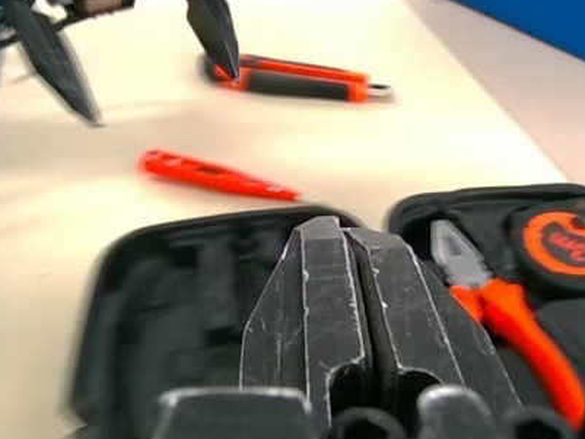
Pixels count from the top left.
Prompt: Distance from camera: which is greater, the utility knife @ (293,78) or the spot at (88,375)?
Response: The utility knife @ (293,78) sits farther back.

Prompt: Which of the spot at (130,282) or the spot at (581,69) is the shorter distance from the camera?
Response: The spot at (130,282), by the look of it.

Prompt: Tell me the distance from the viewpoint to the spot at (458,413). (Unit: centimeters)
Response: 5 cm from the camera.

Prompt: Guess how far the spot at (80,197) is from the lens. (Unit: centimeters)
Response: Approximately 36 cm.

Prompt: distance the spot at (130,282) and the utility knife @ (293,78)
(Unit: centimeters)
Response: I get 22 cm.

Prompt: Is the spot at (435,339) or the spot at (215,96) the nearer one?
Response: The spot at (435,339), by the look of it.

